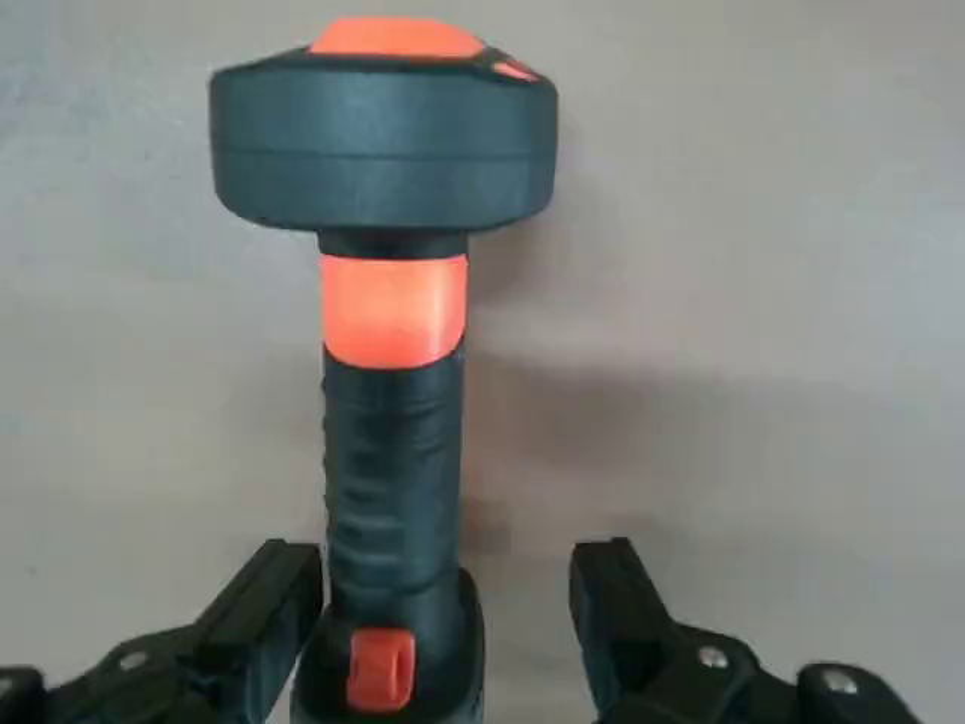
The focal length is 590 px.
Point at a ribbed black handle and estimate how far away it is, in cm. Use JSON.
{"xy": [394, 423], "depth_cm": 12.5}
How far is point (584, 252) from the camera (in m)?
0.190
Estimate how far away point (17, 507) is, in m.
0.201
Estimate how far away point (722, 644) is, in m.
0.095
